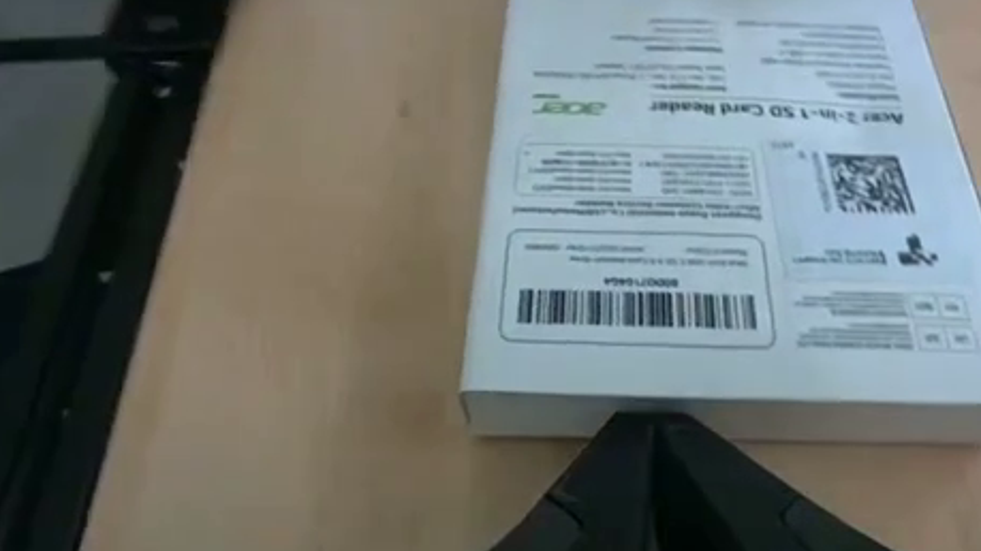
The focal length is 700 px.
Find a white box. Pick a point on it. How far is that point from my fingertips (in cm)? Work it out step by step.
Where the fingertips would meet: pixel (664, 444), depth: about 10.9 cm
White box: pixel (740, 276), depth: about 10.8 cm
Ahead = object depth - fingertip depth = 10.8 - 10.9 = -0.1 cm
Right of the fingertips: about 1.2 cm
Down from the fingertips: about -2.6 cm
Straight-line distance = sqrt(ahead^2 + right^2 + down^2) = sqrt((-0.1)^2 + 1.2^2 + (-2.6)^2) = 2.9 cm
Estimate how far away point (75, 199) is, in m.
0.118
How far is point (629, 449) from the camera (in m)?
0.090
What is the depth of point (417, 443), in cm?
10.8
